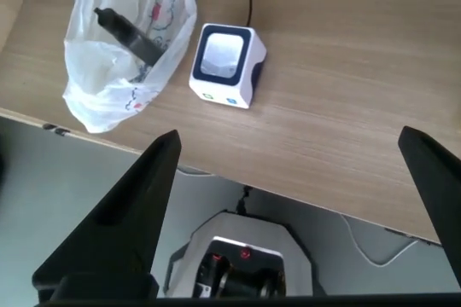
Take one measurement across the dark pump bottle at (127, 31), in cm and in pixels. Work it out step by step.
Physical size ≈ 3.6 cm
Edge pixels: (119, 42), (134, 25)
Apparent size = √((134 − 119)² + (42 − 25)²) = 23 px
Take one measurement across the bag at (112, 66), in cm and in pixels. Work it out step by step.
Physical size ≈ 17.6 cm
Edge pixels: (67, 66), (176, 66)
Apparent size = 176 − 67 = 109 px
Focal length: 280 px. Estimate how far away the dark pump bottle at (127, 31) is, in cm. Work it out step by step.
Distance from the camera = focal length × physical size / apparent size = 280 × 3.6 / 23 = 43.8 cm
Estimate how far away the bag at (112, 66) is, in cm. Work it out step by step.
Distance from the camera = focal length × physical size / apparent size = 280 × 17.6 / 109 = 45.2 cm
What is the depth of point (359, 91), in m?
0.428
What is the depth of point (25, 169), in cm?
155.0
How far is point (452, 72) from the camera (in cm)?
39.9
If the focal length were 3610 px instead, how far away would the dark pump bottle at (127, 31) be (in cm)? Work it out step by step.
Distance from the camera = focal length × physical size / apparent size = 3610 × 3.6 / 23 = 565.0 cm
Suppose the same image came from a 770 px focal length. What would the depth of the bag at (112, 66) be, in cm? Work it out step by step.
Distance from the camera = focal length × physical size / apparent size = 770 × 17.6 / 109 = 124.3 cm
